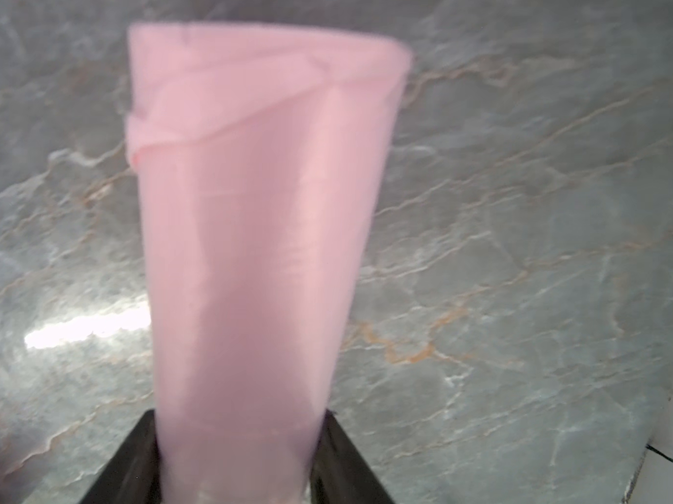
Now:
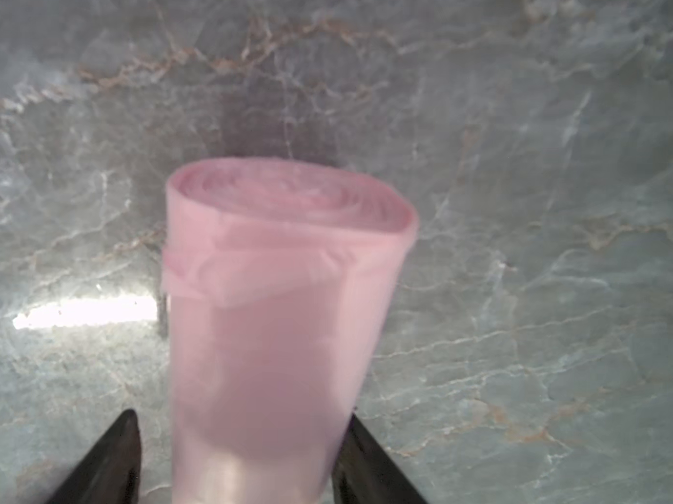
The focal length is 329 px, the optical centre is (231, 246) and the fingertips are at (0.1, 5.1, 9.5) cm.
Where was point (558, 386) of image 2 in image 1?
[425, 289]
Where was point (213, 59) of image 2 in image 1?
out of view
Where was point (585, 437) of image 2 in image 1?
[481, 350]
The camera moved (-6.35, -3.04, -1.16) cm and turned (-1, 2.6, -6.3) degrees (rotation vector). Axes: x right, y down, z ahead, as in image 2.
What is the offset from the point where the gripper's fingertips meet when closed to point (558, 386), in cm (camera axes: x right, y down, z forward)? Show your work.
Match in image 1: (425, 289)
Lens distortion: small
With the camera's turn undone = (425, 289) rotated by (1, -2.6, 6.3) degrees = (400, 302)
Shift in x = 400 - 558 = -158 px
Pixels from centre = 400 - 231 = 169 px
Depth = (focal length * move right - pixels from centre * move ahead) / shift = (329 * (-6.35) - 169 * (-1.16)) / (-158) = (-2089.15 - (-196.04)) / (-158) = -1893.11 / (-158) = 12.0 cm
Right of the camera: about 12.0 cm
Down from the camera: about 4.8 cm
Offset = (right, down, depth) - fingertips = (12.0, 4.8, 12.0) - (0.1, 5.1, 9.5) = (11.9, -0.3, 2.5) cm
Would closing now pinch that exact spot? no
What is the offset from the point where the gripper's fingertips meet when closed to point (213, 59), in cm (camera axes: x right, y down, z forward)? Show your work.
Match in image 1: out of view, so can't triangulate
Depth: about 7.6 cm
Right of the camera: about -0.4 cm
Down from the camera: about -4.0 cm
Offset = (right, down, depth) - fingertips = (-0.4, -4.0, 7.6) - (0.1, 5.1, 9.5) = (-0.5, -9.1, -1.9) cm
Would closing now pinch that exact spot? no
